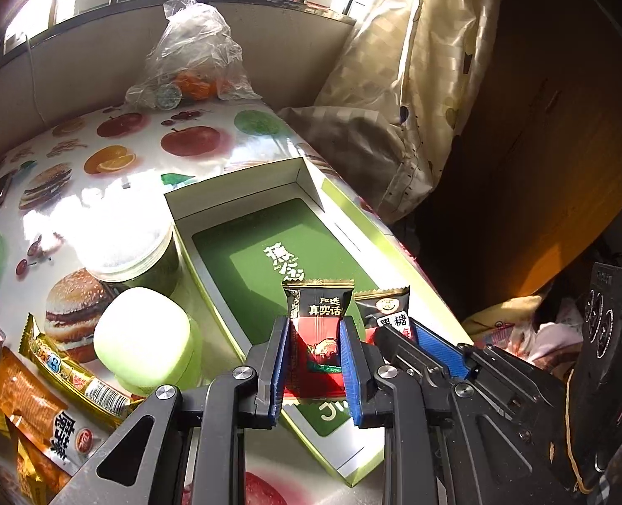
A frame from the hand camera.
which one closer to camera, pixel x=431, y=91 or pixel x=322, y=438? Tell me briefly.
Looks like pixel x=322, y=438.

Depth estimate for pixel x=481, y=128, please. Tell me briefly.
52.7 centimeters, roughly.

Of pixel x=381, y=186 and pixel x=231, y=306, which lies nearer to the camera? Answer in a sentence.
Pixel x=231, y=306 is closer.

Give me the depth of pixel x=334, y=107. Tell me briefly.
Estimated at 54.0 centimeters.

